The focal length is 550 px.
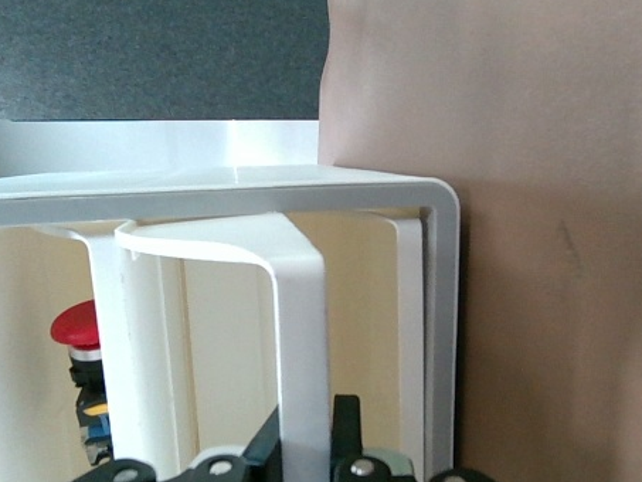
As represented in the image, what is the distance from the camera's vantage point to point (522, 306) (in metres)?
0.203

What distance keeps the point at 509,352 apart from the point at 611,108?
4.14 inches

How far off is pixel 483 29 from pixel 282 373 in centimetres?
16.9

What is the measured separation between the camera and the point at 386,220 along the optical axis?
0.254 meters

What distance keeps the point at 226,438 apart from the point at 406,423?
111 mm

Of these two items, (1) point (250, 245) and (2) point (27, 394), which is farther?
(2) point (27, 394)

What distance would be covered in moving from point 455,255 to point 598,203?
0.326 ft

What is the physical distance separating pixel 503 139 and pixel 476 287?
68mm

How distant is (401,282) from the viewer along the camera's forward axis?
0.843 ft

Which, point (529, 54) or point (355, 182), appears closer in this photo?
point (529, 54)

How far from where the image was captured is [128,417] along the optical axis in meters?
0.243

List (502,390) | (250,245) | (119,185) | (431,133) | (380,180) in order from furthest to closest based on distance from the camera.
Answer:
(431,133), (119,185), (380,180), (502,390), (250,245)

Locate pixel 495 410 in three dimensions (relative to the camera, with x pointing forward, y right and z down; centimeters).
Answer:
(22.9, 7.4, 7.2)

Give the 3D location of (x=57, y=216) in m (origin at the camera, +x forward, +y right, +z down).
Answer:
(0.220, -0.103, -0.010)

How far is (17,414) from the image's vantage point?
0.902 ft

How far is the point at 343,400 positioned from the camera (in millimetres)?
154

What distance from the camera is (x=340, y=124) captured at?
21.25 inches

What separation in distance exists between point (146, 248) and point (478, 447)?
0.170m

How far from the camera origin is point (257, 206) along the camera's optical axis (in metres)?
0.229

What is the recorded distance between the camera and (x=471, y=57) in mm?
239

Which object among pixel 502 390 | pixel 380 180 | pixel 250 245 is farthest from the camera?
pixel 380 180

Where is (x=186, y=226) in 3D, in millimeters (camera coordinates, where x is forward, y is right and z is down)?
(212, -51, -6)

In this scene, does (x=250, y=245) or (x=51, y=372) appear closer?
(x=250, y=245)
